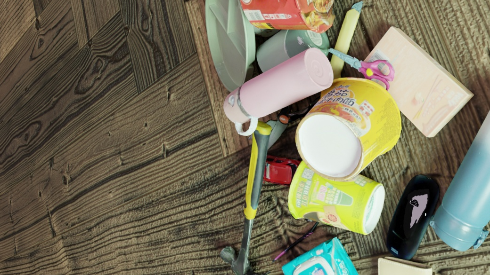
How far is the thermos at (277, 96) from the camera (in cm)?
69.0
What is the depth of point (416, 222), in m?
0.628
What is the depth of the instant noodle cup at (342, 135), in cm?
64.0
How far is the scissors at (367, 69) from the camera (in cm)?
67.4
